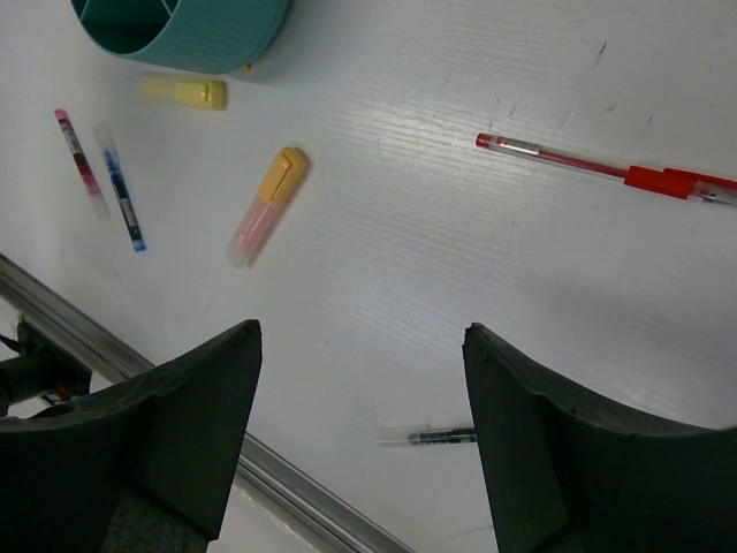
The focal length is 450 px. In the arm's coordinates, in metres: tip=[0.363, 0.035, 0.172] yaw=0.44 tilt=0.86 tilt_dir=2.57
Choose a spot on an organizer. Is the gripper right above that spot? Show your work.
Organizer: pixel (215, 37)
Where the gripper would land: (502, 267)
Gap right in the image ≈ -0.171 m
Gap up in the image ≈ 0.144 m
Image right, in the arm's axes = (cos(yaw), sin(yaw)) = (cos(0.44), sin(0.44)) = (0.905, 0.426)
Image up, in the arm's axes = (-sin(yaw), cos(yaw)) = (-0.426, 0.905)
Move = gap right × image right + gap up × image up = -0.171 × (0.905, 0.426) + 0.144 × (-0.426, 0.905) = (-0.216, 0.057) m
New position = tip + move = (0.363, 0.035) + (-0.216, 0.057) = (0.147, 0.092) m
Length of the move = √((-0.216)² + 0.057²) = 0.223 m
Lined up (within 0.02 m)? 0.223 ≥ 0.02, so no
